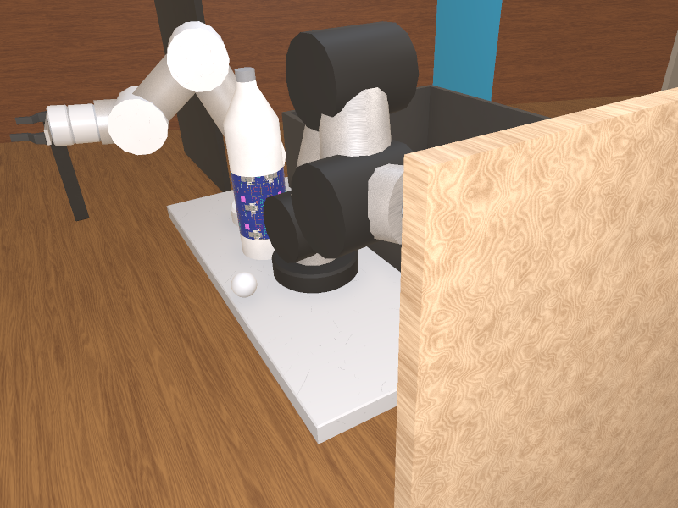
The bottle at column 253, row 161 lies at roughly 80 cm from the camera.
The distance between the lens and the ball at column 243, row 284 is 78 cm.
The camera is separated from the spot at column 351, row 190 by 52 cm.
In camera coordinates, the spot at column 430, row 141 has a depth of 129 cm.
